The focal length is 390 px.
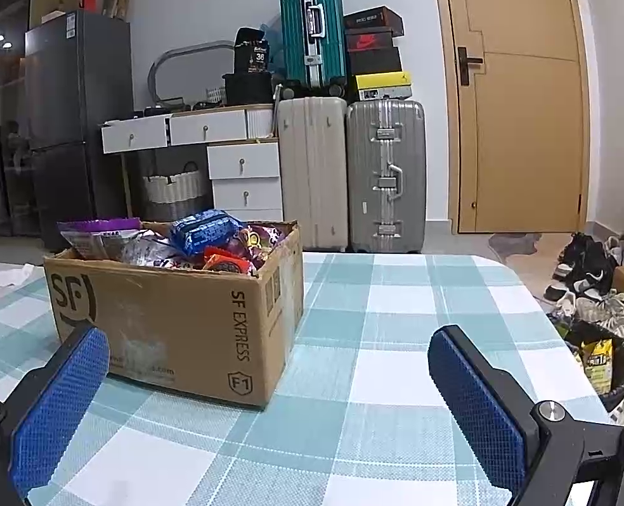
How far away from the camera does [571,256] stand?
5.531 ft

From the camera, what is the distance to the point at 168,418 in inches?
10.64

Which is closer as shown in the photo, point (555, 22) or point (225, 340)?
point (225, 340)

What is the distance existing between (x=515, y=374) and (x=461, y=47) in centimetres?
233.7

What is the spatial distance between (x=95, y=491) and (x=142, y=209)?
2328mm

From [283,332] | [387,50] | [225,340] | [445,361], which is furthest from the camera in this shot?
[387,50]

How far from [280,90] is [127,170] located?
43.31 inches

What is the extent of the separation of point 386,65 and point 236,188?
1038mm

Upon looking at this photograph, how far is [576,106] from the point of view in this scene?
2.053m

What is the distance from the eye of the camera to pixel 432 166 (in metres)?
2.302

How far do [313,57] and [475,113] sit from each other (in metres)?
1.084

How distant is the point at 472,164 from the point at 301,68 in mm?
1215

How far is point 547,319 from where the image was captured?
0.384 m

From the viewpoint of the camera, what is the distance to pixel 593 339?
63.6cm

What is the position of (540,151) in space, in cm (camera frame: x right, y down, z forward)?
(152.3, -62.2, 218.7)

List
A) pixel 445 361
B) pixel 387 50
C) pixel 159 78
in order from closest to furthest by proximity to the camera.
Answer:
pixel 445 361, pixel 387 50, pixel 159 78

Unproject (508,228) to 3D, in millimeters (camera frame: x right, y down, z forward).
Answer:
(1320, -140, 2371)

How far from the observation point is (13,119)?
2.145 metres

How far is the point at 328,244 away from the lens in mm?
2024

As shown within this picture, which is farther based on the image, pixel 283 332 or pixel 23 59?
pixel 23 59

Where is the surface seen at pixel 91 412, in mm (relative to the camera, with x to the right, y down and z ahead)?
(-175, 136, 264)

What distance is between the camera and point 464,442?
234 millimetres
